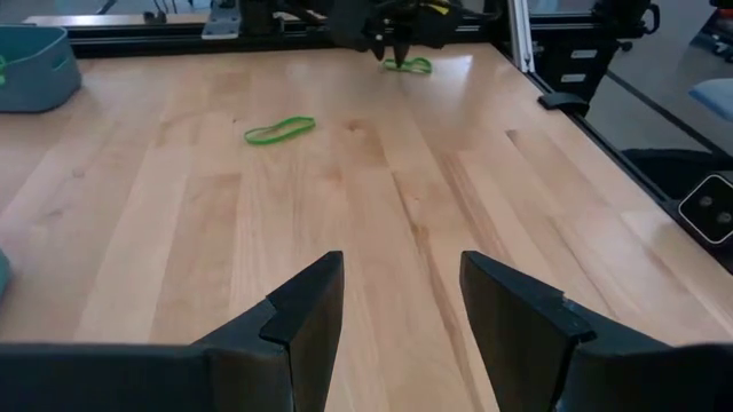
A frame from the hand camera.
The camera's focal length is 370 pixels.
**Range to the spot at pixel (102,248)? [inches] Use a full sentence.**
The range from the camera to the spot at pixel (102,248) is 11.0 in.

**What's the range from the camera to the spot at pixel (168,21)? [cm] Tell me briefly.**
The depth of the spot at pixel (168,21) is 59.4 cm.

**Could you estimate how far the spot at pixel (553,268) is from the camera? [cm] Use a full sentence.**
Relative to the camera, the spot at pixel (553,268) sits at a depth of 27.9 cm.

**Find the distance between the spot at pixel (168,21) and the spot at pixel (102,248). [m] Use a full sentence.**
The spot at pixel (102,248) lies at a distance from the spot at pixel (168,21) of about 0.475 m.

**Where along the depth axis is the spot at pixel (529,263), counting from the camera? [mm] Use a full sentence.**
The range from the camera to the spot at pixel (529,263) is 282 mm.

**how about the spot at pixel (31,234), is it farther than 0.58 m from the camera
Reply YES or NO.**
NO

